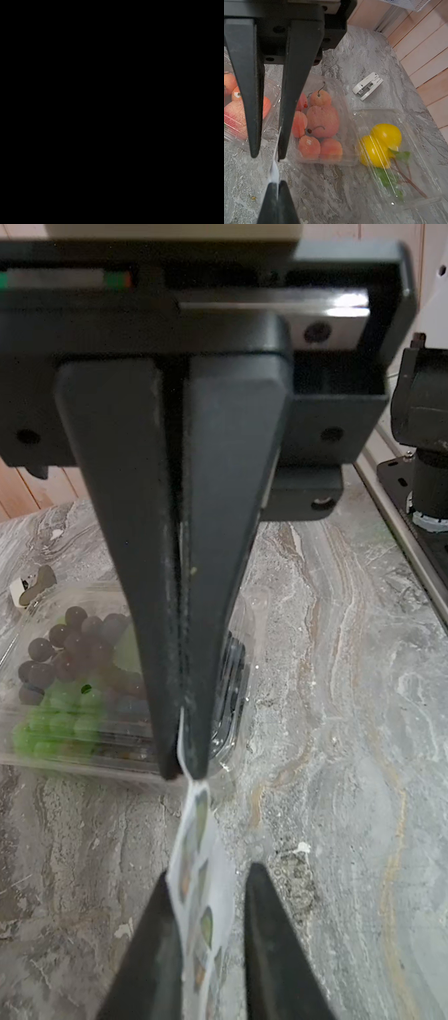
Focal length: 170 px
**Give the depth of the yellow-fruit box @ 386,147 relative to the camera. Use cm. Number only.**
39.3

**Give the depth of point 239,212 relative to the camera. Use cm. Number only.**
24.5

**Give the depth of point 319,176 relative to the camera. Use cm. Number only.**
34.7

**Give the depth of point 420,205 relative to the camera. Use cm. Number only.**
44.3

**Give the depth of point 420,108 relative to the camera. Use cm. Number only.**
62.6

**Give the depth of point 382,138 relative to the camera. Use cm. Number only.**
40.0

